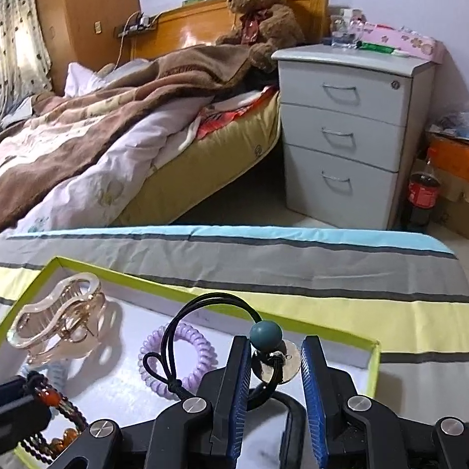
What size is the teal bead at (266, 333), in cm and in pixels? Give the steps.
Actual size ≈ 1.3 cm
Opposite edges: (257, 350), (273, 321)
Size in pixels = √((273 - 257)² + (350 - 321)²) = 33 px
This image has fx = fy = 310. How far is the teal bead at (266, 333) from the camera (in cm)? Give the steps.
Distance from the camera = focal length · actual size / size in pixels = 310 · 1.3 / 33 = 12.2 cm
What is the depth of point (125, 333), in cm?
20.8
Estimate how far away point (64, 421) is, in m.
0.157
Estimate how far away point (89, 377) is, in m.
0.182
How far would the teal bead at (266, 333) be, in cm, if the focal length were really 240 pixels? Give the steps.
Distance from the camera = focal length · actual size / size in pixels = 240 · 1.3 / 33 = 9.5 cm
